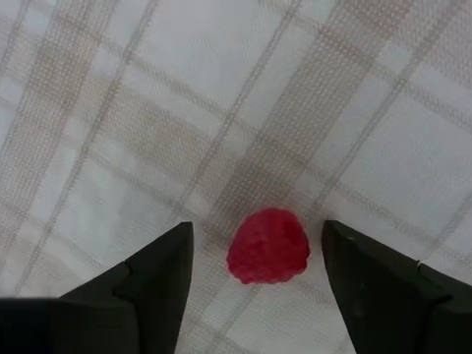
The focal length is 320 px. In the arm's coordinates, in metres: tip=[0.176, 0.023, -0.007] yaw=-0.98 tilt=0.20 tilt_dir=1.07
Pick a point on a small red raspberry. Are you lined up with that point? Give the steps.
Small red raspberry: at (268, 245)
Where the gripper would land: (250, 235)
Gap right in the image ~ 0.005 m
Gap up in the image ~ 0.002 m
Image right, in the arm's axes = (cos(yaw), sin(yaw)) = (cos(-0.98), sin(-0.98)) = (0.557, -0.830)
Image up, in the arm's axes = (-sin(yaw), cos(yaw)) = (0.830, 0.557)
Move = gap right * image right + gap up * image up = 0.005 * (0.557, -0.830) + 0.002 * (0.830, 0.557) = (0.004, -0.003) m
Goal = tip + move = (0.176, 0.023) + (0.004, -0.003) = (0.180, 0.020) m
Length of the move = sqrt(0.004**2 + (-0.003)**2) = 0.005 m
Lined up (within 0.02 m)? 0.005 < 0.02, so yes
